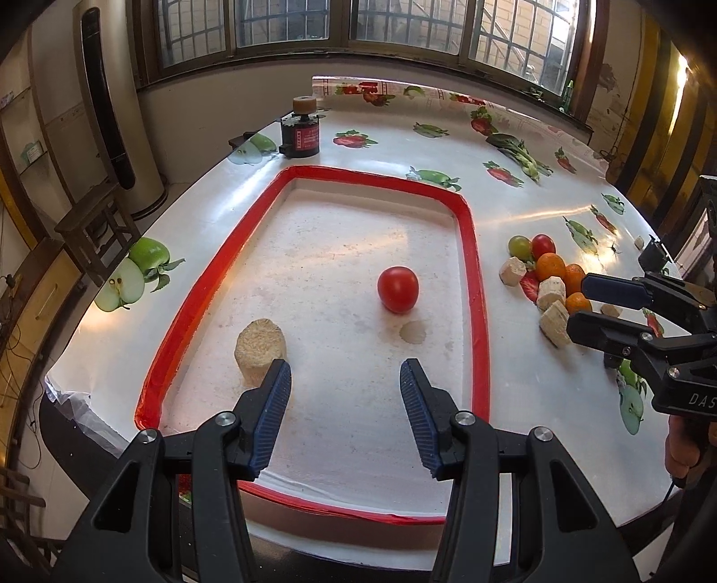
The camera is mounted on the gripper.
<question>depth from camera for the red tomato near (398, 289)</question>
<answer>194 millimeters</answer>
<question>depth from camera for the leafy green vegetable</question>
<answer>437 millimeters</answer>
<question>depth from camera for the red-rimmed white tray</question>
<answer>235 millimeters</answer>
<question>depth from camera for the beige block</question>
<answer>158 millimeters</answer>
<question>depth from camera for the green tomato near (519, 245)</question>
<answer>250 millimeters</answer>
